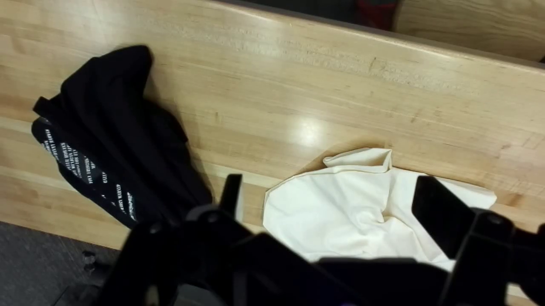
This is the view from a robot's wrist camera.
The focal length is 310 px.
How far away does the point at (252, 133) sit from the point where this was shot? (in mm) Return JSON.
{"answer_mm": 493}
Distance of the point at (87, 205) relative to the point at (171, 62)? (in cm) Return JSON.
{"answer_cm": 41.7}
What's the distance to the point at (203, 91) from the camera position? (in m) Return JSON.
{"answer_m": 0.464}
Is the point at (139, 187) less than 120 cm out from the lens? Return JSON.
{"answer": true}
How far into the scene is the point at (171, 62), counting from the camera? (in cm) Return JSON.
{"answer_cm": 44.5}
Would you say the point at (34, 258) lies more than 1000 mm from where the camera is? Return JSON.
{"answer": true}
